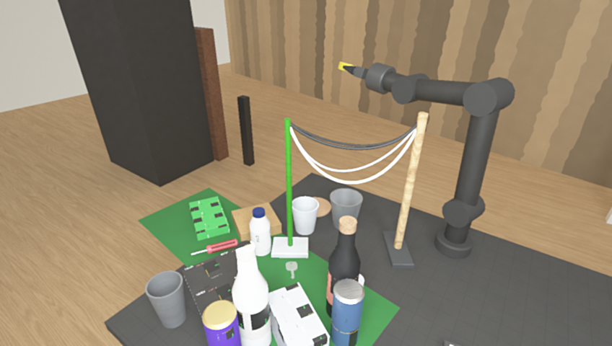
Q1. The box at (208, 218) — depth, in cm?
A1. 89.1 centimetres.

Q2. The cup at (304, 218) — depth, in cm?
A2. 84.2 centimetres.

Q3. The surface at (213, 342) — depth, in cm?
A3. 51.2 centimetres.

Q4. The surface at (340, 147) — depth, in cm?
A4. 68.3 centimetres.

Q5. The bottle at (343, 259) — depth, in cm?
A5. 57.9 centimetres.

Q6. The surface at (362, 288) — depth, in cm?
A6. 55.9 centimetres.

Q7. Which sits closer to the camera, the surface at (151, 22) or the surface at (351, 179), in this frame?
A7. The surface at (151, 22).

